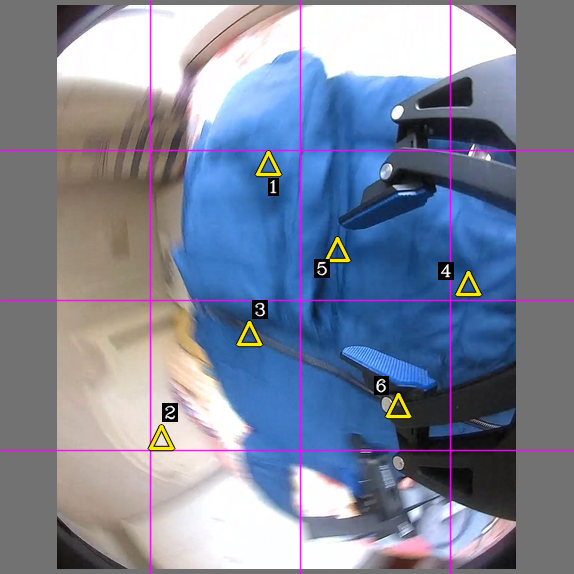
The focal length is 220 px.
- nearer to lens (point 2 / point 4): point 4
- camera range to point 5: 14.3 cm
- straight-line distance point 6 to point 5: 10.5 cm
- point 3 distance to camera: 25.4 cm
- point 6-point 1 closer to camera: point 6
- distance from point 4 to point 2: 164.3 cm
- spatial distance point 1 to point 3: 18.6 cm
